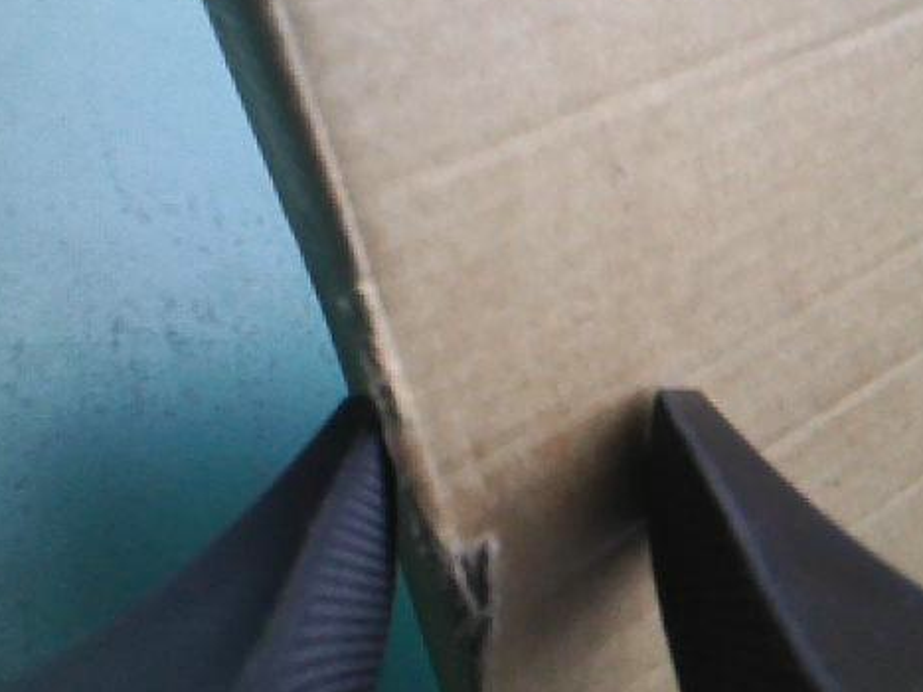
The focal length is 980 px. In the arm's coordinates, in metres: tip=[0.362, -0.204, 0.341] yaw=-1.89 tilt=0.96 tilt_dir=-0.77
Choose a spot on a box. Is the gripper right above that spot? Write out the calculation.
Box: at (605, 176)
Where the gripper would land: (530, 462)
Offset right in the image ≈ -0.003 m
Offset up in the image ≈ 0.028 m
Image right, in the arm's axes = (cos(yaw), sin(yaw)) = (cos(-1.89), sin(-1.89)) = (-0.314, -0.949)
Image up, in the arm's axes = (-sin(yaw), cos(yaw)) = (0.949, -0.314)
Move = offset right × image right + offset up × image up = -0.003 × (-0.314, -0.949) + 0.028 × (0.949, -0.314) = (0.028, -0.006) m
Target = tip + move = (0.362, -0.204) + (0.028, -0.006) = (0.390, -0.210) m
Length of the move = √(0.028² + (-0.006)²) = 0.029 m
Lined up (within 0.02 m)? 0.029 ≥ 0.02, so no
